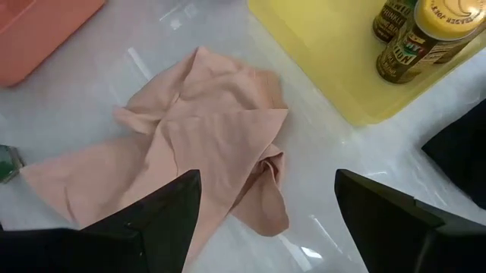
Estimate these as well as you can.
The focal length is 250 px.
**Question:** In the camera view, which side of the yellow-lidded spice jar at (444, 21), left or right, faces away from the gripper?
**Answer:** Right.

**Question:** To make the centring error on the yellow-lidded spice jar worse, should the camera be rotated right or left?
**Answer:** Left.

